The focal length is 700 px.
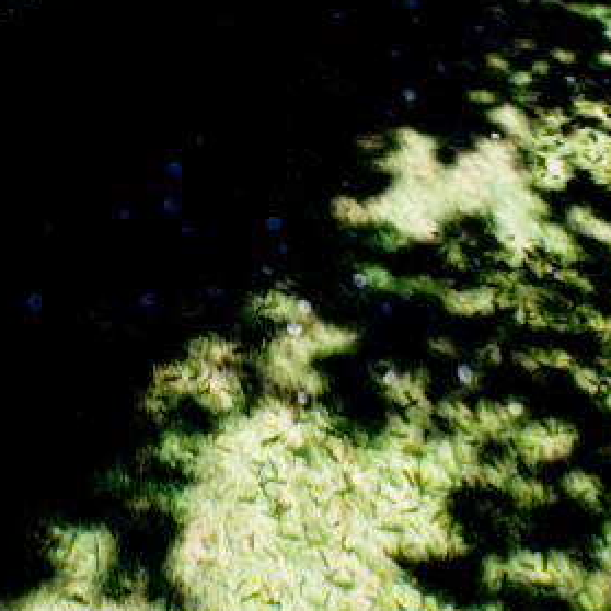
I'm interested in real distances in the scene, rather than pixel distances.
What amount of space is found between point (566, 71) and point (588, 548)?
372cm

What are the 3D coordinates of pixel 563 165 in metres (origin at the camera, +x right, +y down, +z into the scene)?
(1.85, -1.06, 5.26)

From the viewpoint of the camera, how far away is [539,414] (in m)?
4.22

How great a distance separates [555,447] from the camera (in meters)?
4.21

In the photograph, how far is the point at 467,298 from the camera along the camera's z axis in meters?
4.44

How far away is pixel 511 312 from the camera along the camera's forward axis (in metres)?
4.50

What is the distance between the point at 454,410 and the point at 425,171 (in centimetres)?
160

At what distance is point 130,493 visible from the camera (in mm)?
3283

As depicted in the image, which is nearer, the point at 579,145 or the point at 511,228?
the point at 511,228

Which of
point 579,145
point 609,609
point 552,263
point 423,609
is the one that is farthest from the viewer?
point 579,145

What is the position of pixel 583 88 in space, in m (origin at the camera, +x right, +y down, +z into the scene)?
(2.27, -1.82, 5.84)

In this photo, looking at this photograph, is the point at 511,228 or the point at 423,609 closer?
the point at 423,609

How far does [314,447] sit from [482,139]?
2.69 m

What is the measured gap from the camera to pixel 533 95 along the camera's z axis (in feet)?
18.3

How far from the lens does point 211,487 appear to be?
3429 mm

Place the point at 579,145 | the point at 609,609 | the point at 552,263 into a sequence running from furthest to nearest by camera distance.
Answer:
the point at 579,145, the point at 552,263, the point at 609,609

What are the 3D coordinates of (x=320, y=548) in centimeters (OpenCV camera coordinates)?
(4, 104, 351)

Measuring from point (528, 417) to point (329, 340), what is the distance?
1.17 meters

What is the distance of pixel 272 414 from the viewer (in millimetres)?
3680

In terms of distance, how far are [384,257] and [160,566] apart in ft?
6.86

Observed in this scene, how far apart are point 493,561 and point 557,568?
1.11 ft

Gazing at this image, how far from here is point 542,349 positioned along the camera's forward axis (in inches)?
176
